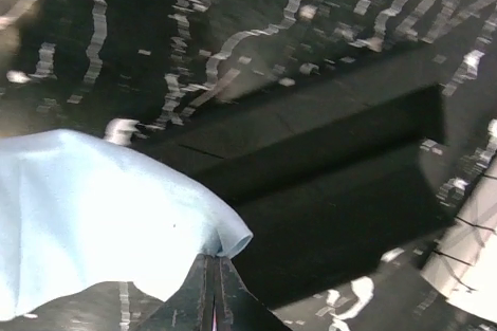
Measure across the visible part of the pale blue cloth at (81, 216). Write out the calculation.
Real size ≈ 5.7 cm
Edges: (70, 132), (90, 285)
Size in the image = √((90 - 70)² + (285 - 132)²) = 154 px
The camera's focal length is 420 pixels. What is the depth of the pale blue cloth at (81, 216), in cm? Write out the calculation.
Depth = focal length · real size / size in the image = 420 · 5.7 / 154 = 15.5 cm
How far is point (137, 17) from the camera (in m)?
0.199
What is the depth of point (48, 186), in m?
0.142
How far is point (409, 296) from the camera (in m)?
0.279
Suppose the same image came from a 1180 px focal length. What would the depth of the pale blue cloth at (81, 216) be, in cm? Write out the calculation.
Depth = focal length · real size / size in the image = 1180 · 5.7 / 154 = 43.7 cm
